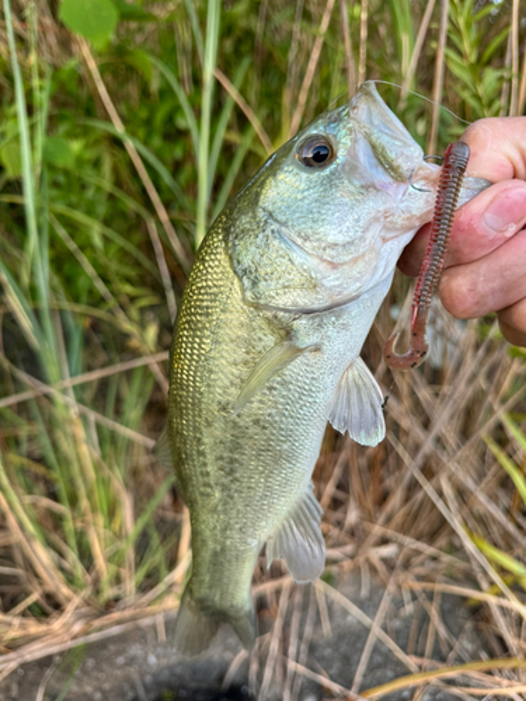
the soft plastic worm lure at (431, 260) depth (from camera): 8.6 in
the spot at (338, 377) camera distance: 10.2 in
the spot at (309, 279) depth value: 9.5 in
measured depth of the spot at (479, 96): 11.2 in
depth at the spot at (347, 317): 9.6 in
distance the spot at (479, 96) to the soft plastic worm lure at (431, 260): 4.7 in
Distance (the spot at (338, 377), the spot at (309, 279)): 1.9 in
